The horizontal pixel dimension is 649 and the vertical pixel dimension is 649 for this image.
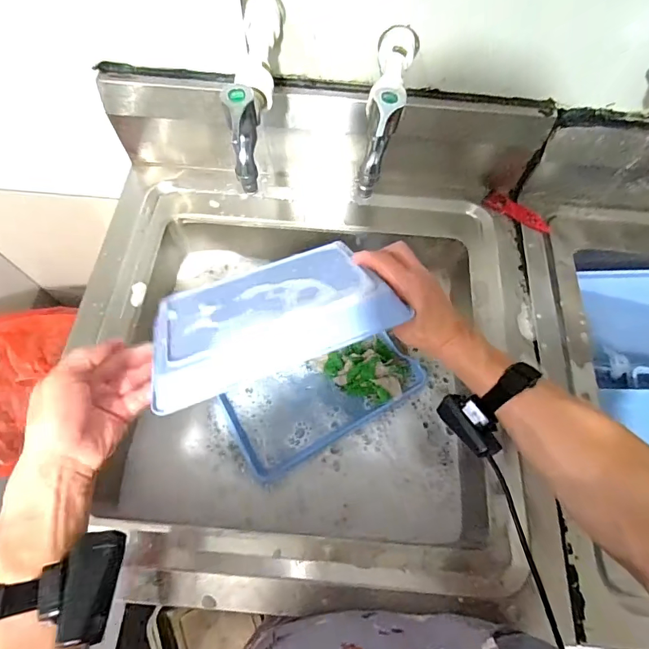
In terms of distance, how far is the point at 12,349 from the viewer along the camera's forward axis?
776 mm

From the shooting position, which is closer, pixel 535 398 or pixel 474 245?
pixel 535 398

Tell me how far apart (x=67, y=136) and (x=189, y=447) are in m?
0.972

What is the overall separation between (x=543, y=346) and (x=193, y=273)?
545 millimetres

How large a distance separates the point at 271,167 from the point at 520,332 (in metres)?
0.441

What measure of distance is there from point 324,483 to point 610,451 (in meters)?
0.347

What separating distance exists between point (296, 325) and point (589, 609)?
16.32 inches

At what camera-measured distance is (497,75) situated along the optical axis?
577 millimetres

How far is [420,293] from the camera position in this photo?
17.28 inches

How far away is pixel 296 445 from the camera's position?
1.926 feet

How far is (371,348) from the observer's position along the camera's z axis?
63.5 centimetres

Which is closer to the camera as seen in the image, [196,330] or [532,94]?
[196,330]

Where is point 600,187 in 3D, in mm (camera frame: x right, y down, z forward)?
(403, -200, 604)

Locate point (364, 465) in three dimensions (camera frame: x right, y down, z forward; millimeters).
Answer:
(56, 198, 580)

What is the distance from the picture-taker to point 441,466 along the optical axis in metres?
0.590

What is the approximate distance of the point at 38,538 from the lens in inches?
12.54

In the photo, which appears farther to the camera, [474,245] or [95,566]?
[474,245]

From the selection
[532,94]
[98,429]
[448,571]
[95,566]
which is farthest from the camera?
[532,94]

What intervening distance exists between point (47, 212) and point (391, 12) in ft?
3.382

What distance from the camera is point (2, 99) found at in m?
0.956

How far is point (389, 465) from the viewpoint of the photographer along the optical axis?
0.584 m

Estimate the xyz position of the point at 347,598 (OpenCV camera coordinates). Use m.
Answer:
(0.023, 0.280, 0.423)

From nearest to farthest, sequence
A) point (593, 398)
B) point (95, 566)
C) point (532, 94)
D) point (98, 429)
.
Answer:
point (95, 566)
point (98, 429)
point (593, 398)
point (532, 94)
